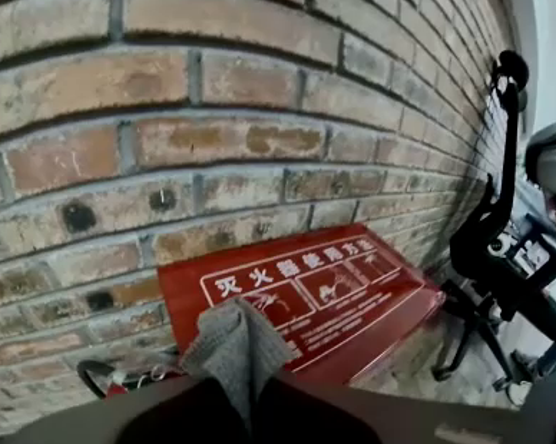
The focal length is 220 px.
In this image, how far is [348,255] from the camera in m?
0.306

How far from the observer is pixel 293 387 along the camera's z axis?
6.6cm

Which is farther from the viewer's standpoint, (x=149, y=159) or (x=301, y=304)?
(x=301, y=304)

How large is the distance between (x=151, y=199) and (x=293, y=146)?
0.590 feet

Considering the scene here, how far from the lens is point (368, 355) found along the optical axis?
0.179m

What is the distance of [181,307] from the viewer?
176 millimetres

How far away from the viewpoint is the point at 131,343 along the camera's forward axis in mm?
253

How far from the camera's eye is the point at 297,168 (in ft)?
0.966

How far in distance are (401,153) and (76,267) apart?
1.866 ft

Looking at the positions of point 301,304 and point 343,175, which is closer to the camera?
point 301,304

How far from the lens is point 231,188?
25.0cm

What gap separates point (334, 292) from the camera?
237 mm

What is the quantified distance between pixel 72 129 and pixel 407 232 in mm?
784

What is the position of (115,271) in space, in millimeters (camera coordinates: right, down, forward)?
(-187, 52, 200)

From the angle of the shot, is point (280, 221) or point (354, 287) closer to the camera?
point (354, 287)

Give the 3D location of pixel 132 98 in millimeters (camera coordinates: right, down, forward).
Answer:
(-117, -114, 152)

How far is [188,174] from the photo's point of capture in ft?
0.698

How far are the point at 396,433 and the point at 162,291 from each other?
21.0 centimetres

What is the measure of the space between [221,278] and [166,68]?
0.210 m

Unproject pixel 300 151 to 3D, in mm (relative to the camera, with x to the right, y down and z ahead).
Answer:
(30, -92, 284)

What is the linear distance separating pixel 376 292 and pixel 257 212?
18.1cm
